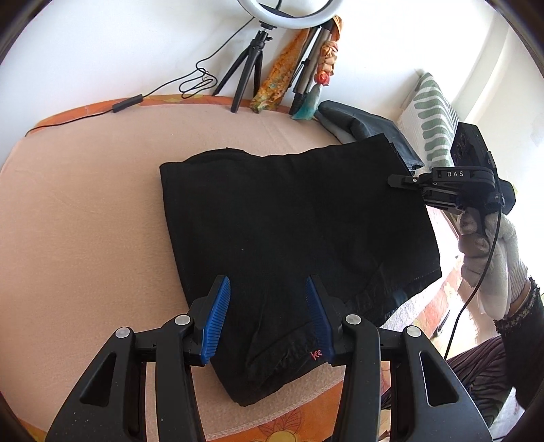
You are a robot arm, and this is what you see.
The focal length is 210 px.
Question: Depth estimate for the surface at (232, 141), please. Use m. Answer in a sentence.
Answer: The z-distance from the camera to the surface at (232, 141) is 0.315 m.

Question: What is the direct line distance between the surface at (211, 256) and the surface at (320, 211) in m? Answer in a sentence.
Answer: A string stretched from the surface at (211, 256) to the surface at (320, 211) would measure 0.130 m.

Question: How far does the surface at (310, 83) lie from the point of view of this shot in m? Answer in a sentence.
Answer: The surface at (310, 83) appears at a camera distance of 0.416 m.

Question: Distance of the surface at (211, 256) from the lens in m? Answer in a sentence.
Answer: Along the camera's viewing axis, the surface at (211, 256) is 0.166 m out.

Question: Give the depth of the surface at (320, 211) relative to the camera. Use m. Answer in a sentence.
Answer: From the lens, the surface at (320, 211) is about 0.231 m away.

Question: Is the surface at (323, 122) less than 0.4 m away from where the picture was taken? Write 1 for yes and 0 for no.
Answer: 0

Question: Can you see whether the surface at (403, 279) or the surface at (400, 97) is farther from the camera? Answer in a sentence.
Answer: Depth comparison of the surface at (403, 279) and the surface at (400, 97): the farther is the surface at (400, 97).

